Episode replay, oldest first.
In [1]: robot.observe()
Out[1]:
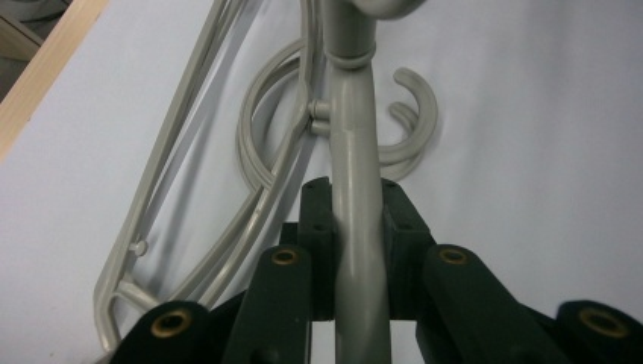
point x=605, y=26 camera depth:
21.5 centimetres
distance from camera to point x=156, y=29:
32.4 centimetres
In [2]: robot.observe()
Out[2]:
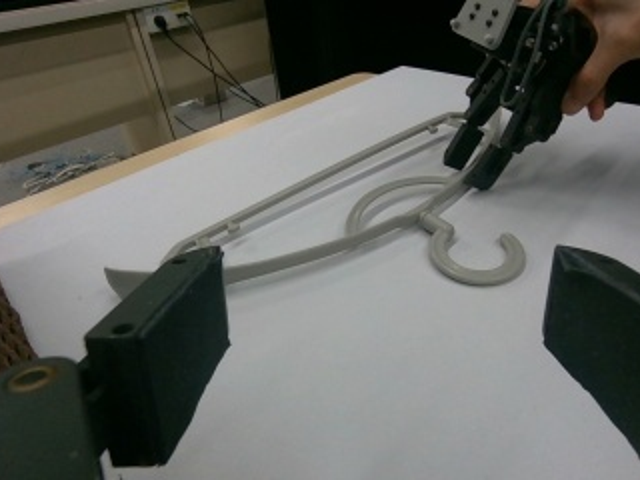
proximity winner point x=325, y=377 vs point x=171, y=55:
point x=325, y=377
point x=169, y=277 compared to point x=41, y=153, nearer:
point x=169, y=277
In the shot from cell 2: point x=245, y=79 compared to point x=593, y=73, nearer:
point x=593, y=73
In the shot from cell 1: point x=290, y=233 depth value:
9.3 centimetres
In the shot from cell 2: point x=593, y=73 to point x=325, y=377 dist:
27.9 centimetres
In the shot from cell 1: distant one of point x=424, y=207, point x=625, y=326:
point x=424, y=207
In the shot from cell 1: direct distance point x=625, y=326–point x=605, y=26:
24.6 centimetres
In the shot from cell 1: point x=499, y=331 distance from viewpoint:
5.1 centimetres
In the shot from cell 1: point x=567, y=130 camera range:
20.0 centimetres
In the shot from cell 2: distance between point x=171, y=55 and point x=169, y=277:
172.1 centimetres
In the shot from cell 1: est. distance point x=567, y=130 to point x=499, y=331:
20.1 centimetres
